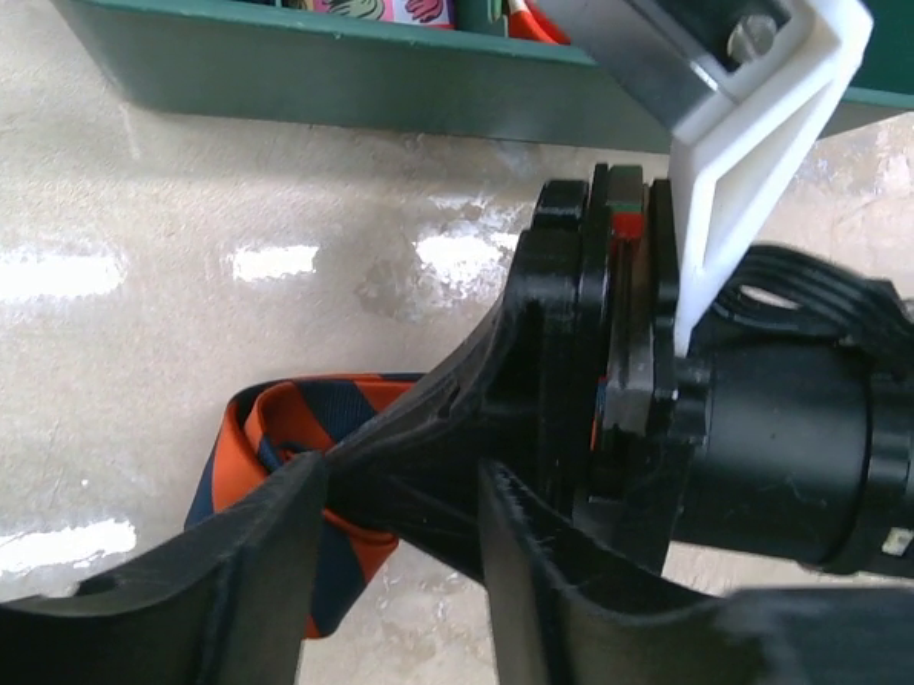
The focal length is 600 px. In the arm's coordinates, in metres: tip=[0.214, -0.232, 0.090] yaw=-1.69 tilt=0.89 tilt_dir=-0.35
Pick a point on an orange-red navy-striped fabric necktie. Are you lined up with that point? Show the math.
Orange-red navy-striped fabric necktie: pixel (278, 420)
Spot straight below the gripper: (390, 465)
Error right in the image: about -0.026 m
Error up in the image: about 0.009 m
Image right, in the arm's axes = (cos(yaw), sin(yaw)) = (cos(-1.69), sin(-1.69)) = (-0.119, -0.993)
Image up, in the arm's axes = (-sin(yaw), cos(yaw)) = (0.993, -0.119)
Move = error right * image right + error up * image up = -0.026 * (-0.119, -0.993) + 0.009 * (0.993, -0.119) = (0.012, 0.025) m
Goal = tip + move = (0.214, -0.232) + (0.012, 0.025) = (0.226, -0.207) m
Distance to move = sqrt(0.012^2 + 0.025^2) = 0.028 m
Lined up (within 0.02 m)? 0.028 >= 0.02, so no
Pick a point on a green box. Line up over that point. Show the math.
Green box: pixel (200, 57)
Spot straight below the gripper: (390, 465)
Error right in the image: about -0.049 m
Error up in the image: about 0.108 m
Image right, in the arm's axes = (cos(yaw), sin(yaw)) = (cos(-1.69), sin(-1.69)) = (-0.119, -0.993)
Image up, in the arm's axes = (-sin(yaw), cos(yaw)) = (0.993, -0.119)
Move = error right * image right + error up * image up = -0.049 * (-0.119, -0.993) + 0.108 * (0.993, -0.119) = (0.113, 0.036) m
Goal = tip + move = (0.214, -0.232) + (0.113, 0.036) = (0.327, -0.196) m
Distance to move = sqrt(0.113^2 + 0.036^2) = 0.119 m
Lined up before the move (within 0.02 m)? 0.119 >= 0.02, so no
